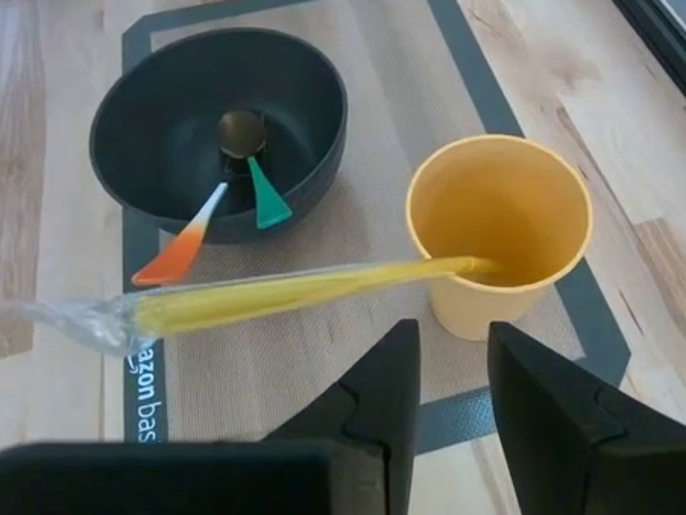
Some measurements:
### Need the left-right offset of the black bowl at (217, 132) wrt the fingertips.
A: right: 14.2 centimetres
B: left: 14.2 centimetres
B

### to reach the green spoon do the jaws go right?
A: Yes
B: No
B

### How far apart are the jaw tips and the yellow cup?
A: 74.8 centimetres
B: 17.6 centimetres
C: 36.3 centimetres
B

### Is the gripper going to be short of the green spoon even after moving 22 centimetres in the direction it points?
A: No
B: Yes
A

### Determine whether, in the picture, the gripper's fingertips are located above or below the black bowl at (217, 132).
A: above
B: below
B

